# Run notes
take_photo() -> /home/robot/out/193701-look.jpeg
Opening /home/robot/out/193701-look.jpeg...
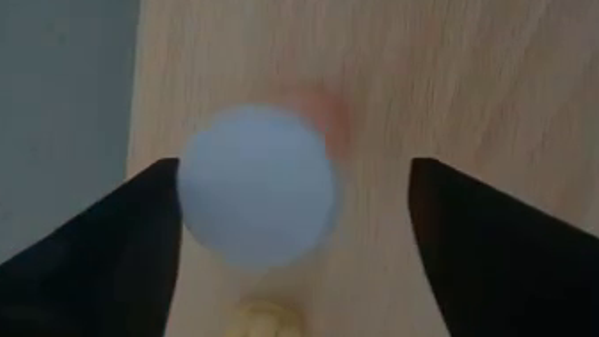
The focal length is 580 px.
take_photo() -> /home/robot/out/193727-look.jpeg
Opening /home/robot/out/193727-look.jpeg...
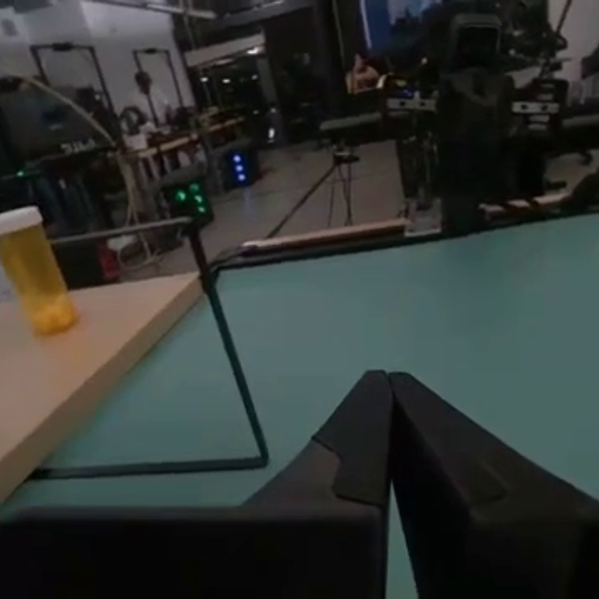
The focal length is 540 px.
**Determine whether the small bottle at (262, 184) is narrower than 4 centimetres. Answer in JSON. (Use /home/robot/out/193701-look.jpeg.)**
{"answer": true}

